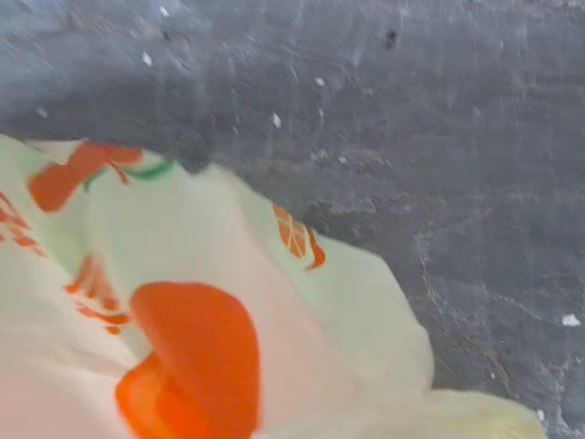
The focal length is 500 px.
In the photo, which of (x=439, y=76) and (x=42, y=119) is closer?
(x=439, y=76)

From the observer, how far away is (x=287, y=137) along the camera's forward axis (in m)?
0.236

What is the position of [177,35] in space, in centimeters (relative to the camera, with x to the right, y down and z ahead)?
(-5.6, -8.6, 25.2)

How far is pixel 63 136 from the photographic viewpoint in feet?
0.837

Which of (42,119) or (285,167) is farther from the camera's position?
(42,119)

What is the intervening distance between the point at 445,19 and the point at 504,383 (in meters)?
0.156

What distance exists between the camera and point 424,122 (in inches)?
8.88

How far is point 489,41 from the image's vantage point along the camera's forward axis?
22.5cm

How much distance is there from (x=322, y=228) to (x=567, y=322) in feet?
0.366

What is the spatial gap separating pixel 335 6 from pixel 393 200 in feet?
0.307

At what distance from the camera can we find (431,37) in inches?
9.04

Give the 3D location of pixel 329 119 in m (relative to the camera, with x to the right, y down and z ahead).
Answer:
(0.018, -0.044, 0.233)

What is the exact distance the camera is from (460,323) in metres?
0.213

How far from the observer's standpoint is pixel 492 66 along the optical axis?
0.732 ft

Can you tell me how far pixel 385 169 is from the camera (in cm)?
22.6

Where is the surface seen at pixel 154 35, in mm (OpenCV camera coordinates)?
(-68, -86, 254)

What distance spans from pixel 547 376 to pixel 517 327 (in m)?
0.022

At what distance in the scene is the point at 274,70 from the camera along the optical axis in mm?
241

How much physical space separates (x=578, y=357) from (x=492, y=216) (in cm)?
6.5
